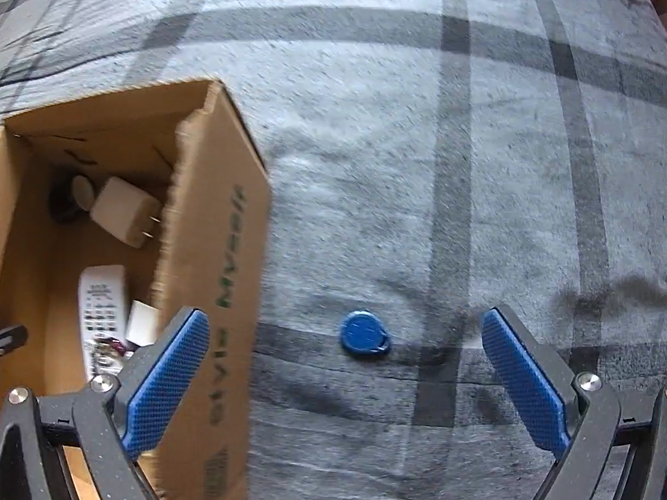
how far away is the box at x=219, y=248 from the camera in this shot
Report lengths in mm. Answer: 159 mm
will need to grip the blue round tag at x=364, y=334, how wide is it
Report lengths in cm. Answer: 3.2 cm
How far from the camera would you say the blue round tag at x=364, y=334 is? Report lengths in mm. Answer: 210 mm
